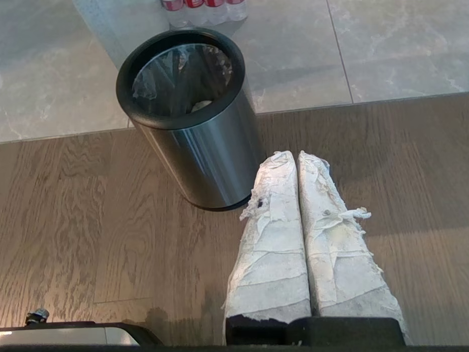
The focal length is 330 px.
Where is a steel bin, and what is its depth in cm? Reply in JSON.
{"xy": [200, 145], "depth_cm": 54.3}
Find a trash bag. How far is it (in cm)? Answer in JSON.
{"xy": [179, 75], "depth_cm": 63.6}
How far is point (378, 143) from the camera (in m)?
0.843
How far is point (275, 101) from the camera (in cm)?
92.1
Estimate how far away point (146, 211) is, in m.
0.793
